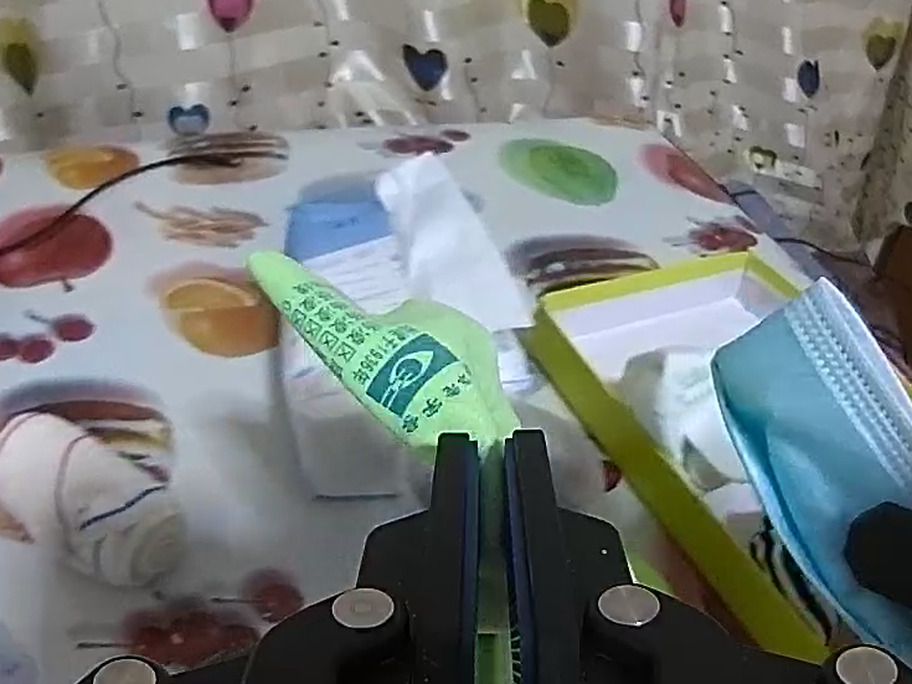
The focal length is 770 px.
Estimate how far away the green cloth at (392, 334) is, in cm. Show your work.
Real span ~ 2.2 cm
Edges: (342, 387), (424, 302)
Span in the image = sqrt((424 - 342)**2 + (387 - 302)**2) = 118 px
Depth = focal length * real span / span in the image = 770 * 2.2 / 118 = 14.4 cm
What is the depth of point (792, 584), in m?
0.246
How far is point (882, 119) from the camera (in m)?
0.972
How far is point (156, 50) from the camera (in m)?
0.598
